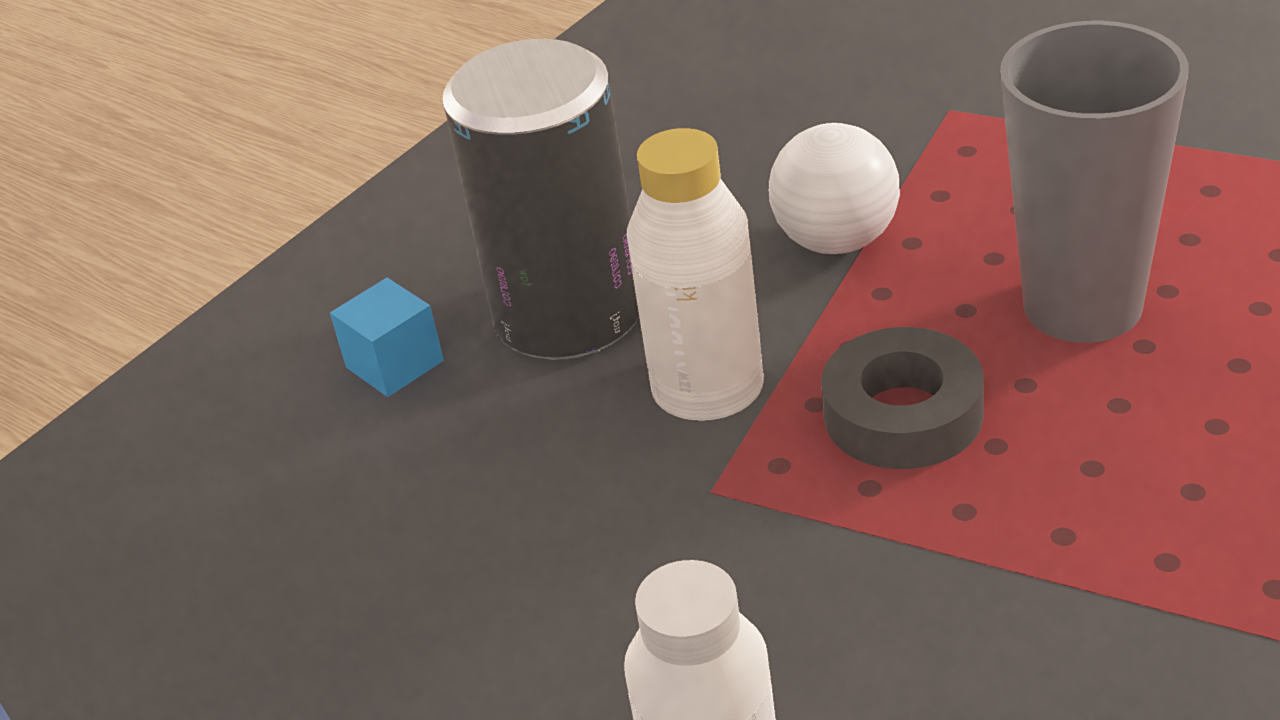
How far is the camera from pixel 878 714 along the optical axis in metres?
0.608

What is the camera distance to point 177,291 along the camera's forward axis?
2.154 metres

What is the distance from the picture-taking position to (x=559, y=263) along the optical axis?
732 mm

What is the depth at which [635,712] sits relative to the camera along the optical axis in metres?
0.554

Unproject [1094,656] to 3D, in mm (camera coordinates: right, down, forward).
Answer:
(154, 101, 615)

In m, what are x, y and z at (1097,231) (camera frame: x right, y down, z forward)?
(0.175, -0.049, 0.694)

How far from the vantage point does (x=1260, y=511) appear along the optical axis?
25.81 inches

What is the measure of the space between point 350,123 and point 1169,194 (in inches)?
67.83

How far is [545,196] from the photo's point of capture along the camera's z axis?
0.711m

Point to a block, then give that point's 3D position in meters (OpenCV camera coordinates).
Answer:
(387, 336), at (-0.104, -0.010, 0.750)

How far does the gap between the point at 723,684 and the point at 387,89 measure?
200.4 centimetres

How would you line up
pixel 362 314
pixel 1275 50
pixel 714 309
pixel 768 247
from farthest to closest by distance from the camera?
pixel 1275 50 > pixel 768 247 > pixel 362 314 > pixel 714 309

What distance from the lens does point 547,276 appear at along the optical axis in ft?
2.414

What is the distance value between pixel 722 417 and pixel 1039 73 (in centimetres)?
18.4

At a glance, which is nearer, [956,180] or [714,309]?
[714,309]

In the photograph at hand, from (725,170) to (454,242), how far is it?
0.133 m

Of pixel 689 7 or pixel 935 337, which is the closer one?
pixel 935 337

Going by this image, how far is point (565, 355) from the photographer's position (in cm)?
76.3
